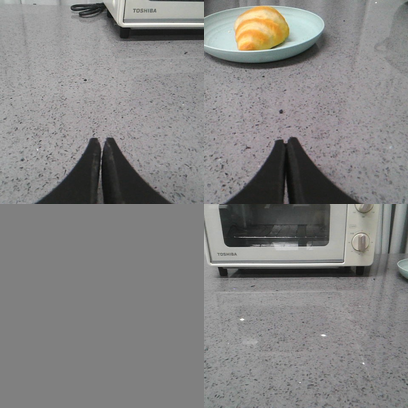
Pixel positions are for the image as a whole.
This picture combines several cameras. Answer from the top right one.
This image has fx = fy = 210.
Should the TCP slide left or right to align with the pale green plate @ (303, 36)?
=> right
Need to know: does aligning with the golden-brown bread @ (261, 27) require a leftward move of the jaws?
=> yes
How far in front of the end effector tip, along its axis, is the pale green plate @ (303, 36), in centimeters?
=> 25.8
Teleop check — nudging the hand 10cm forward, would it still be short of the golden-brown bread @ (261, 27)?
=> yes
